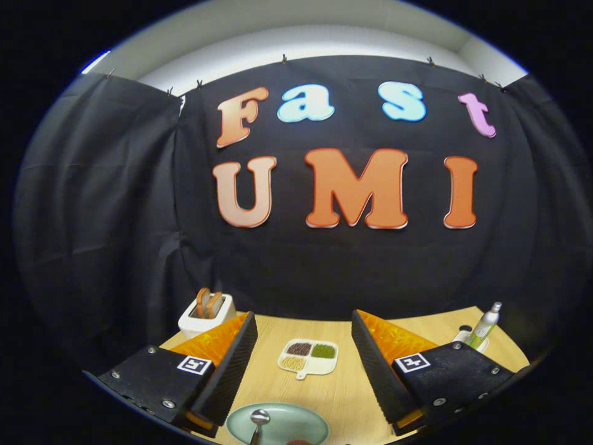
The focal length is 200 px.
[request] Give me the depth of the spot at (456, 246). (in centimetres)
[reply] 58.4cm
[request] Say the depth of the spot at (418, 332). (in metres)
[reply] 0.502m
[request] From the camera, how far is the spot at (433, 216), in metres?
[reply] 0.599m
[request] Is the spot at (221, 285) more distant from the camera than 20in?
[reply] yes
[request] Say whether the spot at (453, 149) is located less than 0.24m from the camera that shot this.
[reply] no
